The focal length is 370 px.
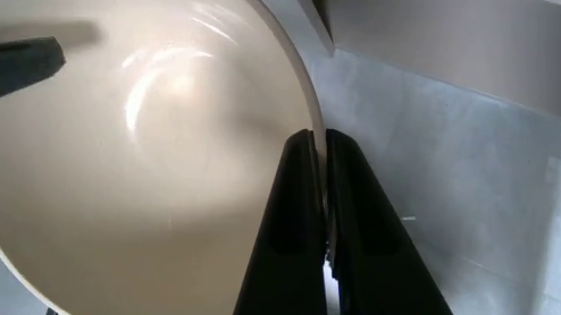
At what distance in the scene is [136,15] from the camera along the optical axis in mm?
164

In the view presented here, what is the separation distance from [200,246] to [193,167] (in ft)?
0.13

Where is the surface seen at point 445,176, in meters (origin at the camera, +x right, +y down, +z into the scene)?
(0.280, 0.032, 0.616)

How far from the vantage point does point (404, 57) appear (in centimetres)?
51.9

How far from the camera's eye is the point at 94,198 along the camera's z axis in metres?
0.19

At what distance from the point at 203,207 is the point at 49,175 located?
73mm

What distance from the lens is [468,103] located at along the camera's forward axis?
0.61m

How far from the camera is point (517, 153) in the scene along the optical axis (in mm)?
584

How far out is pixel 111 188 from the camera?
0.19 metres

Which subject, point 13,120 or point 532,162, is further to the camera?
point 532,162

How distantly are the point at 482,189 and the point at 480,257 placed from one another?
4.43 inches

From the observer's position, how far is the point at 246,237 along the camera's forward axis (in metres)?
0.17

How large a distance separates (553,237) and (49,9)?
69.6 cm

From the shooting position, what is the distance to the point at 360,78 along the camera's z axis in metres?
0.66

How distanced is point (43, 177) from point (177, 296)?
8.5 cm

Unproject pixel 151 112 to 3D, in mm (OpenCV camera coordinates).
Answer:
(-66, -23, 191)

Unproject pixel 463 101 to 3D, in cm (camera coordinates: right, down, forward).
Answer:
(31.0, -9.5, 61.1)

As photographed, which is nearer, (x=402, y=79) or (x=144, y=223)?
(x=144, y=223)

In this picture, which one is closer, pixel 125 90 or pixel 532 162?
pixel 125 90

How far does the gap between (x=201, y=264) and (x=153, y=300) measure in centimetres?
2.4

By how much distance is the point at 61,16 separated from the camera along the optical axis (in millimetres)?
157
